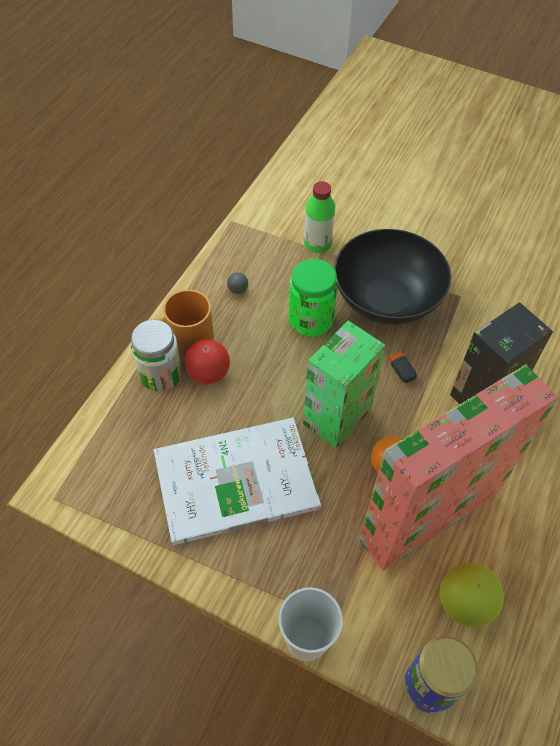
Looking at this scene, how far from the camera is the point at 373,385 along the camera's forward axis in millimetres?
1082

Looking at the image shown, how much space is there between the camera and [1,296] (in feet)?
7.463

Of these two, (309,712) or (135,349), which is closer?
(135,349)

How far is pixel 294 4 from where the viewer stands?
2752 millimetres

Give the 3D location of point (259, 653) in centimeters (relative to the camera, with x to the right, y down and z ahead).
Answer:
(-4.6, 64.5, 172.1)

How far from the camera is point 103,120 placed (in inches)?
106.88

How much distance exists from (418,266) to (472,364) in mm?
269

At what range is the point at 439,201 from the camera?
4.617 feet

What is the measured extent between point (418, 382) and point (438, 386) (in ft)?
0.108

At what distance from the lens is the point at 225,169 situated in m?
2.584

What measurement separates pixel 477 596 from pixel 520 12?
2.903 metres

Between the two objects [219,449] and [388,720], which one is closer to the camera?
[219,449]

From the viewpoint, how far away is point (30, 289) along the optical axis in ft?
7.512

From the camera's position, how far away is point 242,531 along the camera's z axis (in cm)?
105.0

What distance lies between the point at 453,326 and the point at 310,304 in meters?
0.263

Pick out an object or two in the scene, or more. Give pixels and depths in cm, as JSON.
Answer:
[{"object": "mug", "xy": [188, 314], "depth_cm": 122.7}, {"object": "can", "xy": [440, 674], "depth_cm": 83.7}]

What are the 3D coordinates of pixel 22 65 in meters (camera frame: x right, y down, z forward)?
(-0.991, -1.184, 2.883)

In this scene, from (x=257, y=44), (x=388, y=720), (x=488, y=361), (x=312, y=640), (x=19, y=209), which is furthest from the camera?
(x=257, y=44)
